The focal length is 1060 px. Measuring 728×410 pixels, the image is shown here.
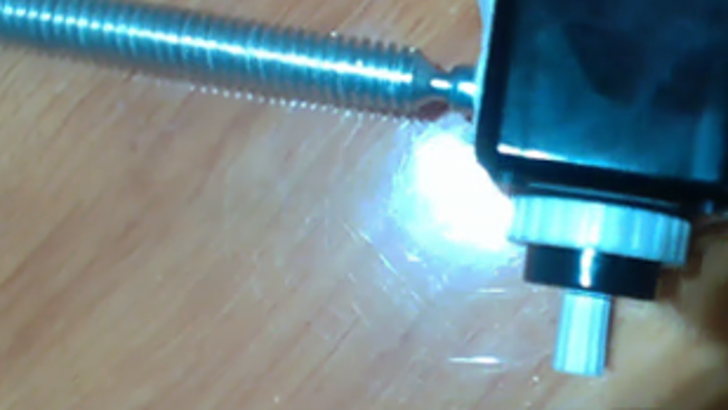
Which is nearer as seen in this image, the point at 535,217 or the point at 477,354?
the point at 535,217

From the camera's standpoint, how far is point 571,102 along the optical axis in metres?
0.17

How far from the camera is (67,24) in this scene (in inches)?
9.76

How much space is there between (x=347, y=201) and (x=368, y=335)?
0.03 m

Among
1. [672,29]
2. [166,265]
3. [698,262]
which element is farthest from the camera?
[166,265]

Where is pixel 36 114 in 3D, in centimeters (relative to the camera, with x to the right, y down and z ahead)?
(-8.1, -2.2, 27.3)

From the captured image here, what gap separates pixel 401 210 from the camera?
25.6 centimetres

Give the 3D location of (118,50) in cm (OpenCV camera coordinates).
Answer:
(-5.5, -3.5, 24.8)

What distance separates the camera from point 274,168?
262 millimetres

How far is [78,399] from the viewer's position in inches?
10.56

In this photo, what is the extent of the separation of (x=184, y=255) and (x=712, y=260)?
0.416 ft

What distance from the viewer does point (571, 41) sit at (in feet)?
0.54

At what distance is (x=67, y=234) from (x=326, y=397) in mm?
76

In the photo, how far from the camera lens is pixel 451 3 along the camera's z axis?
0.839 ft

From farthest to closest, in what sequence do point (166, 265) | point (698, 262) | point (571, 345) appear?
point (166, 265)
point (698, 262)
point (571, 345)

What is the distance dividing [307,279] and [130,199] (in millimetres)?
48

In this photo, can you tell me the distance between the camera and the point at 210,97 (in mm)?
266

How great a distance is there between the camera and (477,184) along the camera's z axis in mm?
253

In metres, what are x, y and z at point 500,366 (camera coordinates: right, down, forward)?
(0.032, 0.038, 0.251)

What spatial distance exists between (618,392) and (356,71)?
9.6 cm

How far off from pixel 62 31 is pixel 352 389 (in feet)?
0.35

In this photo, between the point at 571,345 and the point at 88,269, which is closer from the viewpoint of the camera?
the point at 571,345
